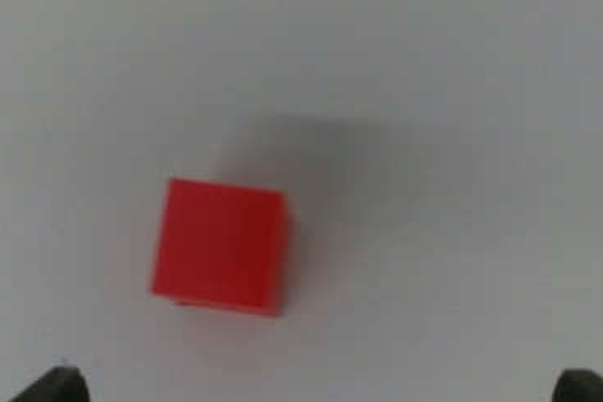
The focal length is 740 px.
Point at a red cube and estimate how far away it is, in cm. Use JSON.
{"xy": [221, 246], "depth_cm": 28.4}
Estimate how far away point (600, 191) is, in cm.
34.4
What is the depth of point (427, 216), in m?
0.348
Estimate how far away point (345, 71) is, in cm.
36.2
